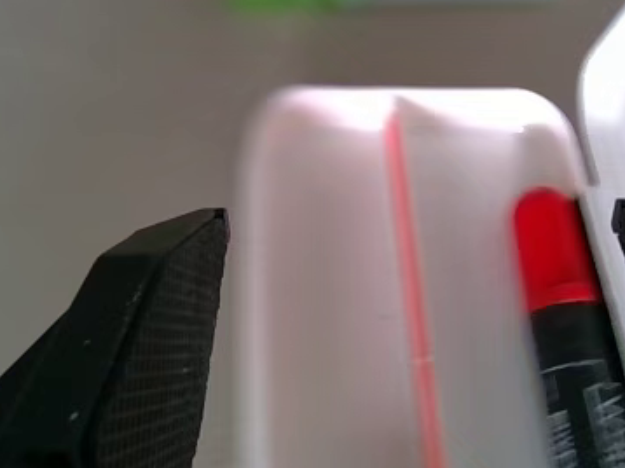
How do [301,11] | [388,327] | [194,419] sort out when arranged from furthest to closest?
[301,11] → [388,327] → [194,419]

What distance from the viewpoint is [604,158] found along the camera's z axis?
0.175 meters

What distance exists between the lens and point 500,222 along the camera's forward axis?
18.6 centimetres

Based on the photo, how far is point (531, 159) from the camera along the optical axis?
0.622 ft

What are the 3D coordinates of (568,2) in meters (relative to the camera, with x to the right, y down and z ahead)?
(0.084, -0.076, 0.214)

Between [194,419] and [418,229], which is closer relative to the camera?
[194,419]

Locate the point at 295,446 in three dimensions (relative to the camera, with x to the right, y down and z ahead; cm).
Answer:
(-0.3, 4.9, 16.6)

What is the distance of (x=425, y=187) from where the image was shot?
0.188m

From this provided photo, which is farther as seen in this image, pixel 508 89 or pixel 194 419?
pixel 508 89

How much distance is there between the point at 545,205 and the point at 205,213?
0.346 feet

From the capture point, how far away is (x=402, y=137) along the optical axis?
0.613 ft

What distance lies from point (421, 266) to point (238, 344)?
0.051m

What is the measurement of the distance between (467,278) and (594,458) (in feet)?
0.171

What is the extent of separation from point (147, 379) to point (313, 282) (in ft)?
0.353

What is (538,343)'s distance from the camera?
16.6 centimetres

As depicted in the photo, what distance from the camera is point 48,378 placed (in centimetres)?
6.6

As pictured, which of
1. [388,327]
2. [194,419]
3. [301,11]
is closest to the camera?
[194,419]

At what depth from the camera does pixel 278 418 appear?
168 mm

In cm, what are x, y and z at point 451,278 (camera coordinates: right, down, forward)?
(3.7, 1.2, 18.0)

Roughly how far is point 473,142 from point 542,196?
0.086 ft

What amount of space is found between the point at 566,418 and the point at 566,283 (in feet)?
0.102

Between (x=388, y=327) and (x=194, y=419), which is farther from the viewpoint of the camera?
(x=388, y=327)

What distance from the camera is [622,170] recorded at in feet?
0.562
